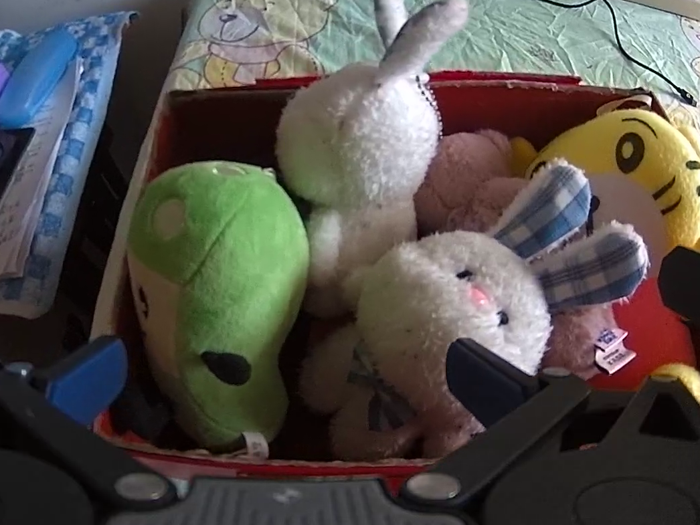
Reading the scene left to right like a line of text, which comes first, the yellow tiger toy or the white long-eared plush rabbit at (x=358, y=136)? the white long-eared plush rabbit
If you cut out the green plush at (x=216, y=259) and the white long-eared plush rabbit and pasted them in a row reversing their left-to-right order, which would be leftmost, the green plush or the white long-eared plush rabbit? the white long-eared plush rabbit
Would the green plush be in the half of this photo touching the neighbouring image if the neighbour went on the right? no
